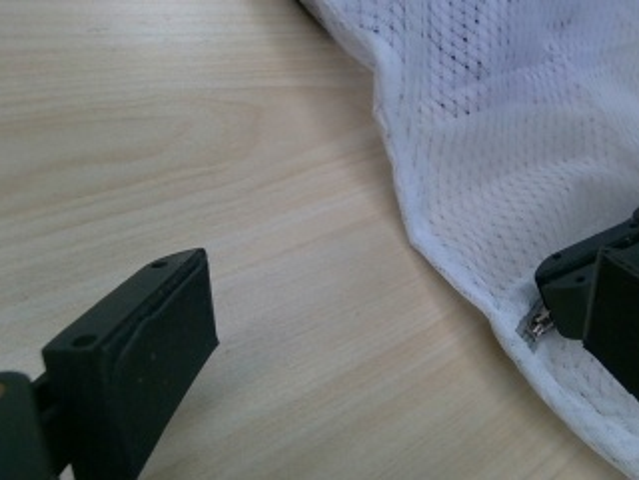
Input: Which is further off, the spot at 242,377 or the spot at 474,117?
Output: Of the spot at 242,377 and the spot at 474,117, the one with the larger depth is the spot at 474,117.
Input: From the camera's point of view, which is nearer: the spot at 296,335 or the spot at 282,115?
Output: Looking at the spot at 296,335 and the spot at 282,115, what sits nearer the lens is the spot at 296,335.
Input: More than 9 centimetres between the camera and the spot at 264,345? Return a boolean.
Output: True
